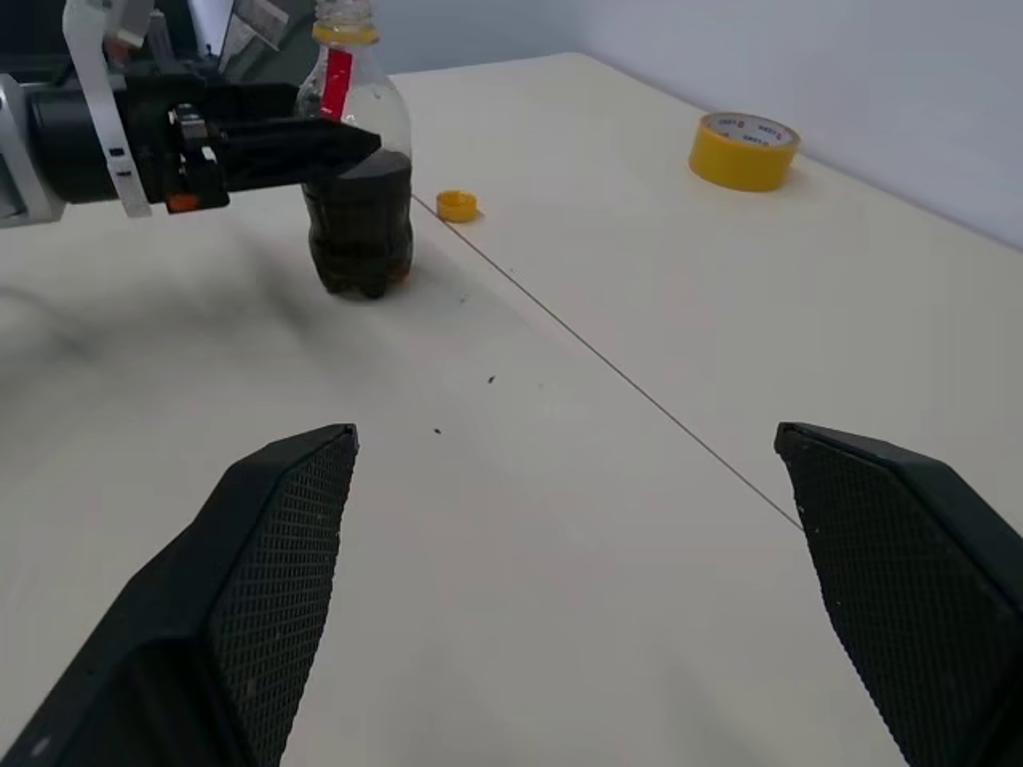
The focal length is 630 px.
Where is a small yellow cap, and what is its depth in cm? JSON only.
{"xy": [457, 205], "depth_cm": 46.0}
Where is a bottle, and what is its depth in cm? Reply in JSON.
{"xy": [357, 192], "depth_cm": 33.6}
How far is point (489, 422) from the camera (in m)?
0.316
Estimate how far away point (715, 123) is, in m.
0.572
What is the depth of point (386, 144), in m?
0.338
